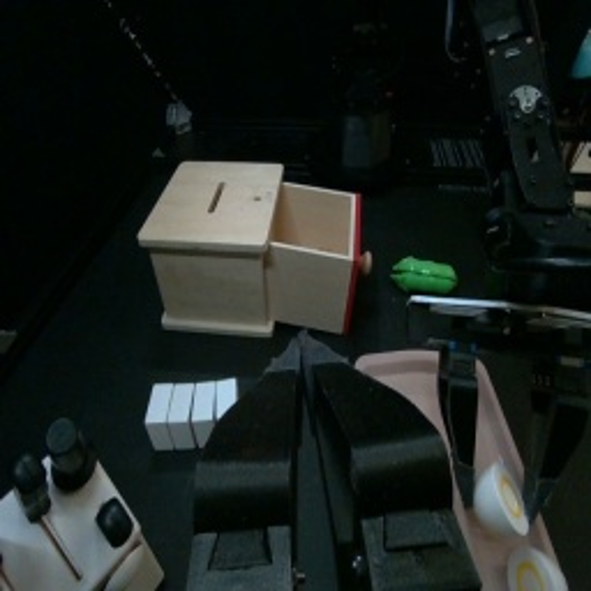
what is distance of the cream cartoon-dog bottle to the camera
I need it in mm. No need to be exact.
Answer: Can't see any cream cartoon-dog bottle.
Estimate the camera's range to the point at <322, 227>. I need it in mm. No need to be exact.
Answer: 545
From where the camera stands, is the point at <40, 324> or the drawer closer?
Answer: drawer
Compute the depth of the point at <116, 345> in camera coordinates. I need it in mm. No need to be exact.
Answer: 506
